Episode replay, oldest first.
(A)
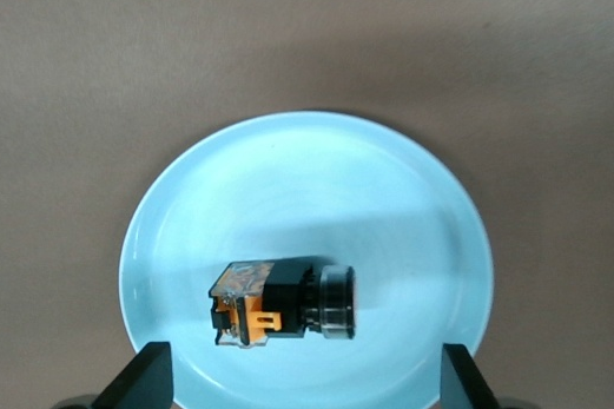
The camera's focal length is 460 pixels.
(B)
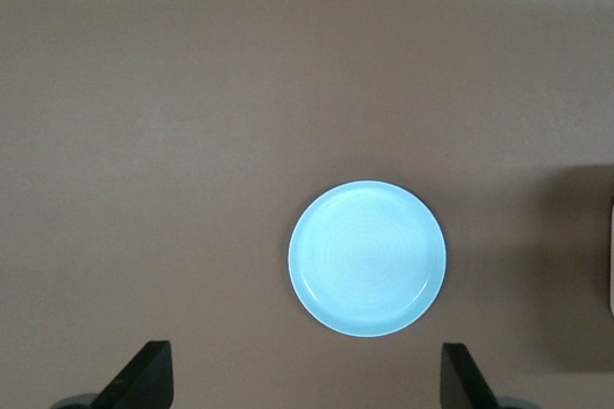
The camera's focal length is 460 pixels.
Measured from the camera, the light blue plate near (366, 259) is 55.4 cm away.
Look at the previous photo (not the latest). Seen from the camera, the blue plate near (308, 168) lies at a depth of 22.5 cm.
